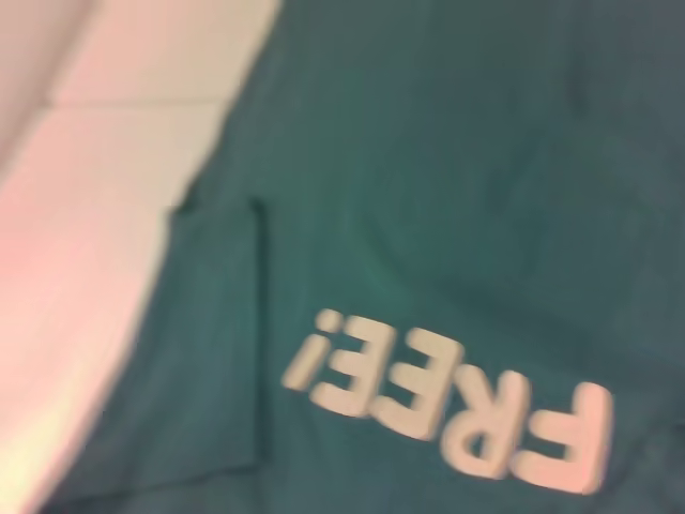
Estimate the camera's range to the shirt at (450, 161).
Its depth is about 380 mm.
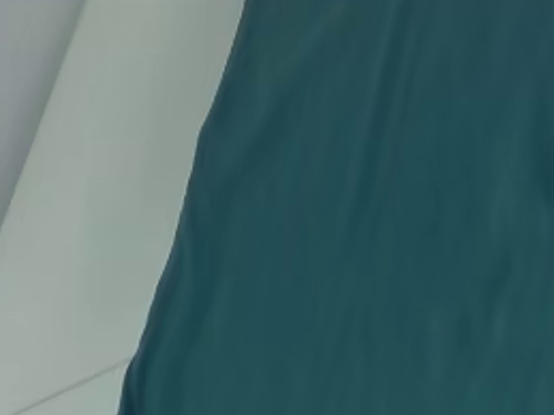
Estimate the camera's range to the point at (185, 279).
Its depth is about 684 mm.
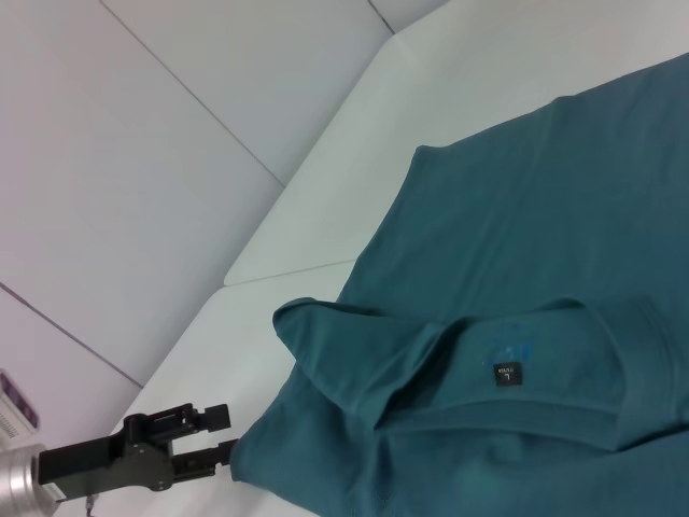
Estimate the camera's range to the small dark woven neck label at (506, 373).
Its depth is about 415 mm.
